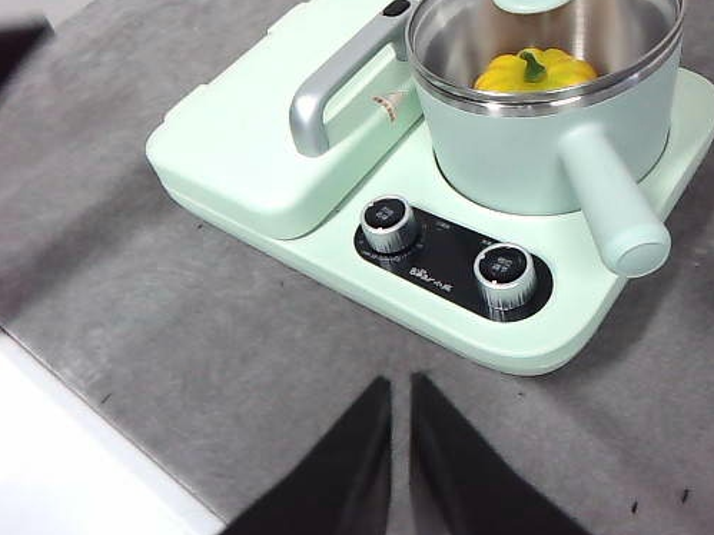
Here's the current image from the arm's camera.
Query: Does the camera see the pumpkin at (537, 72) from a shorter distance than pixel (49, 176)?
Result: yes
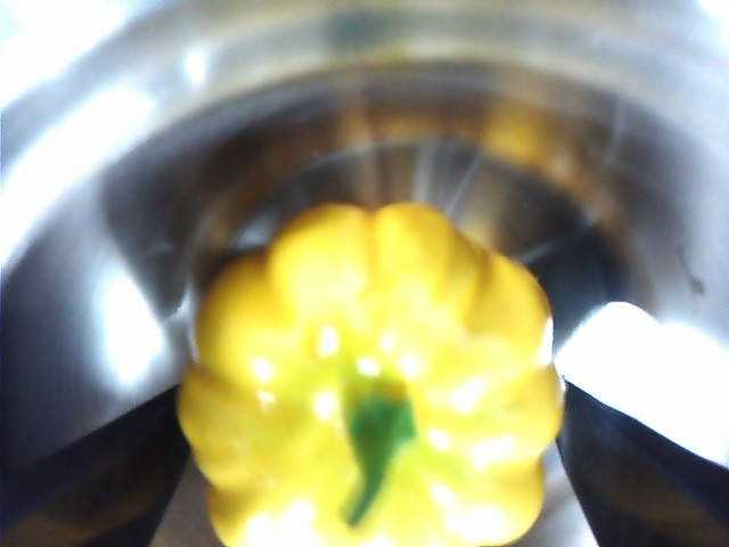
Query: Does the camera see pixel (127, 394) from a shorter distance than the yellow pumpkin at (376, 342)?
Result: no
